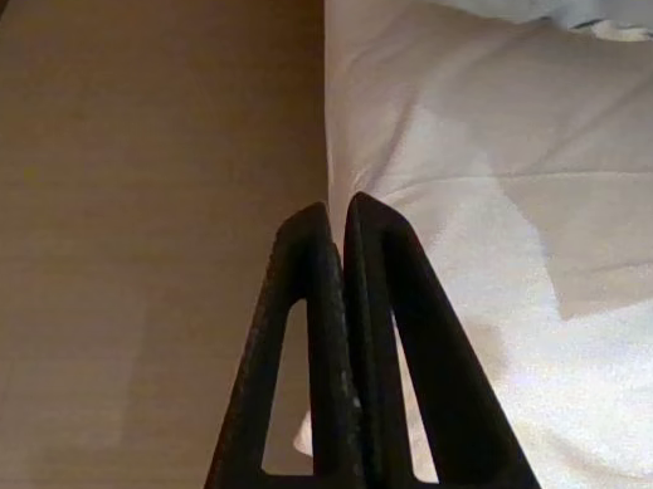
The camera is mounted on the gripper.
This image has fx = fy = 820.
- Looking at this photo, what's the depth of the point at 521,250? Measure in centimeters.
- 48 cm
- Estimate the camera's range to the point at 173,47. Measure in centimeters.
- 168 cm
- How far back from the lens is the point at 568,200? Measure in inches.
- 20 in
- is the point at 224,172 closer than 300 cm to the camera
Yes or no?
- Yes
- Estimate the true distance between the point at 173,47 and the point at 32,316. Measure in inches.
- 28 in
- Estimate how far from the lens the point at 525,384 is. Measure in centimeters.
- 44 cm
